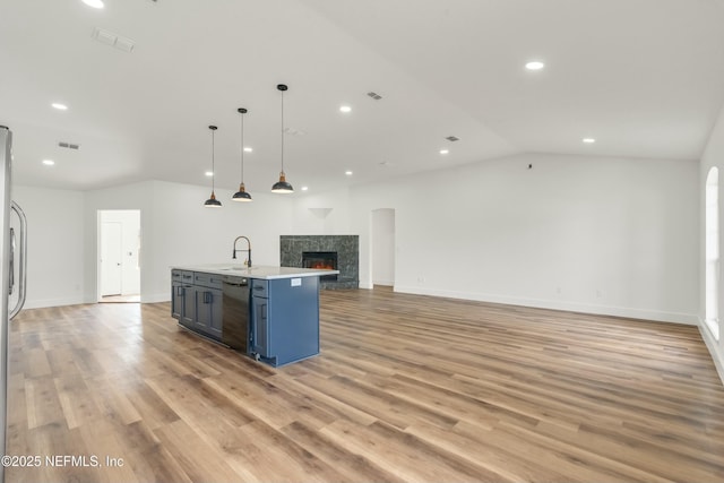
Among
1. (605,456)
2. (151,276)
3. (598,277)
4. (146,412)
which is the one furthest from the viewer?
(151,276)

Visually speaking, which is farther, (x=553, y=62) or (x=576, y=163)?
(x=576, y=163)

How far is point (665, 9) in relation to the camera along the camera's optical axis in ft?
6.82

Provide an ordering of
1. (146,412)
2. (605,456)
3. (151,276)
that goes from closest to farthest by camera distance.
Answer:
1. (605,456)
2. (146,412)
3. (151,276)

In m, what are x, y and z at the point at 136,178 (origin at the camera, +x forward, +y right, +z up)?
(7.31, -4.73, 1.33)

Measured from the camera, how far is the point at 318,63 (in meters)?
3.23

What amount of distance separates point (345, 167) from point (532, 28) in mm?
5300

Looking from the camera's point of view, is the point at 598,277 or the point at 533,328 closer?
the point at 533,328

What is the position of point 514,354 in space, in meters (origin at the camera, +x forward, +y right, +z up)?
(3.87, 1.69, -1.25)

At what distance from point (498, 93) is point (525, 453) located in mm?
3328

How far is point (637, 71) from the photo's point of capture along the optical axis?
2.86m

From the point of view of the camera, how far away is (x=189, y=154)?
6059 mm

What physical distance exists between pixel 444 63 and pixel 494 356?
119 inches

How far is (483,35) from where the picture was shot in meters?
2.65

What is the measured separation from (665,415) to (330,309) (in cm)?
494

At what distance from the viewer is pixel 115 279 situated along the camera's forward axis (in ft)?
29.3

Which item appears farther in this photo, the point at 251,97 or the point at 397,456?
the point at 251,97

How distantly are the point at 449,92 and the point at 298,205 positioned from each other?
761 cm

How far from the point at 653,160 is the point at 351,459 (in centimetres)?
640

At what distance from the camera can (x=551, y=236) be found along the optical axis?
6492 mm

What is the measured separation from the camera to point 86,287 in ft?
26.1

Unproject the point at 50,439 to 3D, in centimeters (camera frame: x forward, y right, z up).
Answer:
(223, -199, -127)

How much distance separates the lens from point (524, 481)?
1812mm
